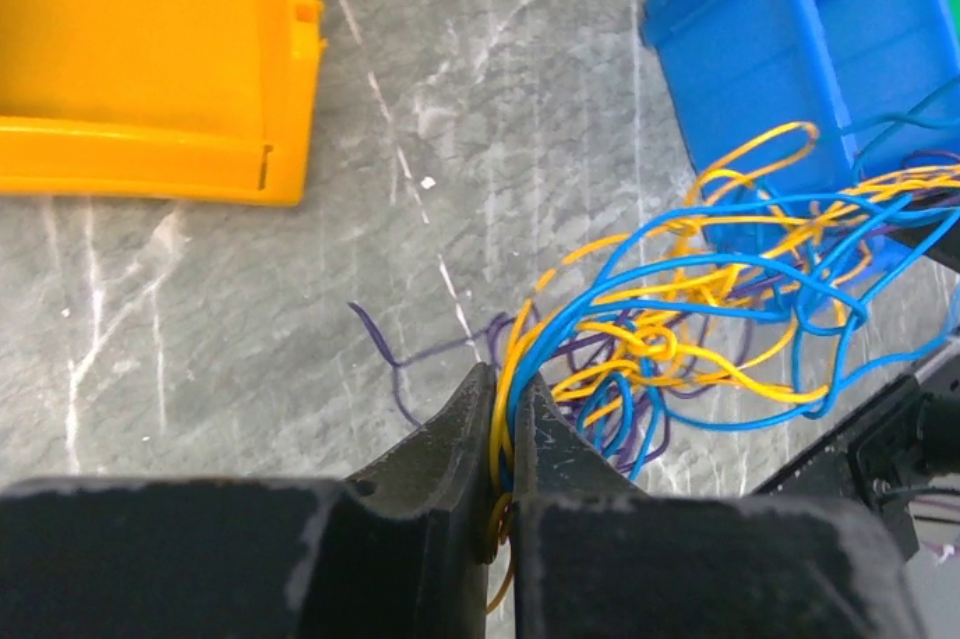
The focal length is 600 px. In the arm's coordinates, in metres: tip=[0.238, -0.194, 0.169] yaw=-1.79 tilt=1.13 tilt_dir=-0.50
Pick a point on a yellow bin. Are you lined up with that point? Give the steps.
Yellow bin: at (131, 74)
Going straight down, the gripper lands at: (355, 391)
Gap right in the image ≈ -0.103 m
Gap up in the image ≈ 0.129 m
Image right, in the arm's axes = (cos(yaw), sin(yaw)) = (cos(-1.79), sin(-1.79)) = (-0.217, -0.976)
Image up, in the arm's axes = (-sin(yaw), cos(yaw)) = (0.976, -0.217)
Move = gap right × image right + gap up × image up = -0.103 × (-0.217, -0.976) + 0.129 × (0.976, -0.217) = (0.148, 0.073) m
Goal = tip + move = (0.238, -0.194) + (0.148, 0.073) = (0.386, -0.121) m
Distance to move = √(0.148² + 0.073²) = 0.165 m
Lined up (within 0.02 m)? 0.165 ≥ 0.02, so no
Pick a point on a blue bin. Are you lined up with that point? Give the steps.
Blue bin: at (822, 46)
Going straight down, the gripper lands at: (355, 391)
Gap right in the image ≈ 0.194 m
Gap up in the image ≈ 0.175 m
Image right, in the arm's axes = (cos(yaw), sin(yaw)) = (cos(-1.79), sin(-1.79)) = (-0.217, -0.976)
Image up, in the arm's axes = (-sin(yaw), cos(yaw)) = (0.976, -0.217)
Move = gap right × image right + gap up × image up = 0.194 × (-0.217, -0.976) + 0.175 × (0.976, -0.217) = (0.129, -0.227) m
Goal = tip + move = (0.238, -0.194) + (0.129, -0.227) = (0.367, -0.421) m
Distance to move = √(0.129² + (-0.227)²) = 0.261 m
Lined up (within 0.02 m)? 0.261 ≥ 0.02, so no
